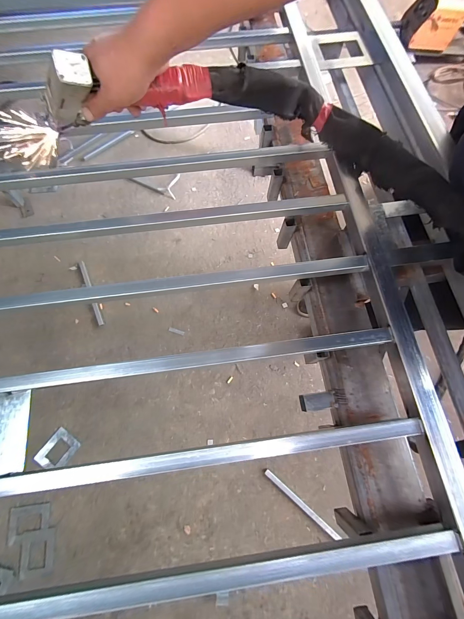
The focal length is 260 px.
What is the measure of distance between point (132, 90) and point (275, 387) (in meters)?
1.098

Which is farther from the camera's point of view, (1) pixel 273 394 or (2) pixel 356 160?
(1) pixel 273 394

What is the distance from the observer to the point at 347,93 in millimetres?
602

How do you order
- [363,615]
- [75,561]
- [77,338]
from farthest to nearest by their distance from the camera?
[77,338]
[75,561]
[363,615]

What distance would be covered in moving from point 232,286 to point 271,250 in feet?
0.940

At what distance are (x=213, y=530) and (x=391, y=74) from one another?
4.821 ft

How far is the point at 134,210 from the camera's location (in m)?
1.487

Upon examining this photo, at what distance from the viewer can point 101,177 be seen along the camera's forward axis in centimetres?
47.3

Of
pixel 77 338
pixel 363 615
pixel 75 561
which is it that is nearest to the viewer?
pixel 363 615

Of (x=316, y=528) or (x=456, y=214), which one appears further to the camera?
(x=316, y=528)

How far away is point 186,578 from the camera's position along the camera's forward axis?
28.6cm

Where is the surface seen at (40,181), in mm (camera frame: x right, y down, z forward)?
(-338, -226, 464)

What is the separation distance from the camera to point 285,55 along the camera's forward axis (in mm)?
673

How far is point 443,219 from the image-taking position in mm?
371

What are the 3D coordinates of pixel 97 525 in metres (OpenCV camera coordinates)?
(-0.545, 0.875, 1.063)

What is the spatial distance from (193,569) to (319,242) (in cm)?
51.2

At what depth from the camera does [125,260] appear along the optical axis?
4.375 ft

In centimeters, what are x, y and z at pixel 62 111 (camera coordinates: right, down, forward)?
(-24.9, -29.0, 38.5)

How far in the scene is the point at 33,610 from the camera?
0.276 m

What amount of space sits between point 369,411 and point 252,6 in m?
0.526

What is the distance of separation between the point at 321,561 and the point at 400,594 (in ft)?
0.475

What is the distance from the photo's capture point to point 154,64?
1.021ft

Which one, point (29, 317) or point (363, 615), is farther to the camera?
point (29, 317)
